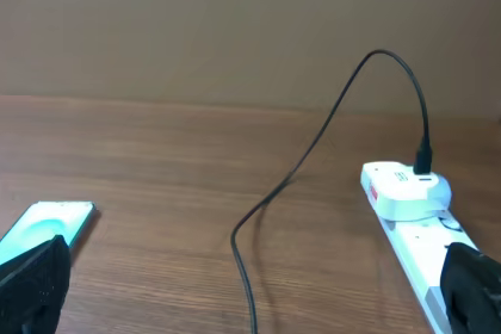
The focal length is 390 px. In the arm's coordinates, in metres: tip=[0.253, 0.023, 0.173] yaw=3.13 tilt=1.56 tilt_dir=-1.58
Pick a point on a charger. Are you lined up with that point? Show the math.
Charger: at (424, 158)
Where the gripper would land, going straight down: below the picture
Offset right in the picture ≈ 0.156 m
Offset up in the picture ≈ 0.242 m
Picture right, in the arm's axes = (cos(yaw), sin(yaw)) = (cos(3.13), sin(3.13)) = (-1.000, 0.012)
Picture up, in the arm's axes = (-sin(yaw), cos(yaw)) = (-0.012, -1.000)
Move = offset right × picture right + offset up × picture up = 0.156 × (-1.000, 0.012) + 0.242 × (-0.012, -1.000) = (-0.159, -0.240) m
Target = tip + move = (0.253, 0.023) + (-0.159, -0.240) = (0.094, -0.217) m
Distance to move = √((-0.159)² + (-0.240)²) = 0.288 m
Lined up (within 0.02 m)? 0.288 ≥ 0.02, so no
